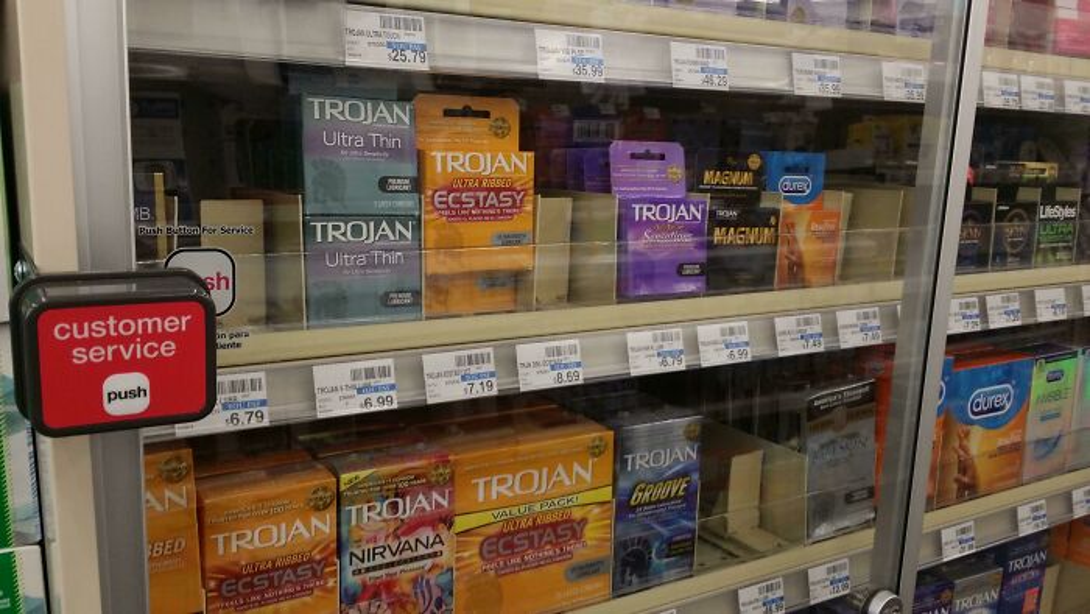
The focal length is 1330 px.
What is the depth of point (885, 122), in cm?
120.3
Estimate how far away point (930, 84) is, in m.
1.030
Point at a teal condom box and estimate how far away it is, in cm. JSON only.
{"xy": [358, 156], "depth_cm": 85.6}
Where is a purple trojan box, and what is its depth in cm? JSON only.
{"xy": [661, 247], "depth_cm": 98.3}
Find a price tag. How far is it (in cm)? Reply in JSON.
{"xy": [234, 405], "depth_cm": 79.0}
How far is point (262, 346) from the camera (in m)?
0.812
